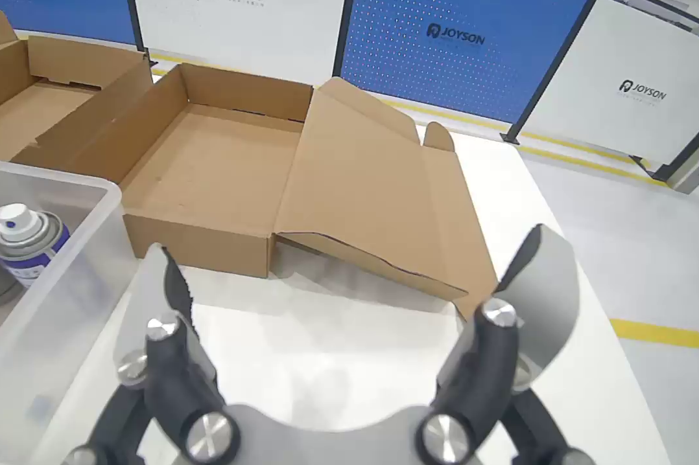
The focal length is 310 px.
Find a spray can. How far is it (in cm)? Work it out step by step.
Location: (27, 239)
Endpoints: (2, 262), (42, 212)
Size in the image = sqrt((42 - 2)^2 + (262 - 212)^2) = 64 px
Actual size: about 4.0 cm
Distance = focal length * actual size / size in the image = 310 * 4.0 / 64 = 19.4 cm
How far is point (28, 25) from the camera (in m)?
2.209
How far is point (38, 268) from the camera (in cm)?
20.3
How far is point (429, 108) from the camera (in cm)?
237.7
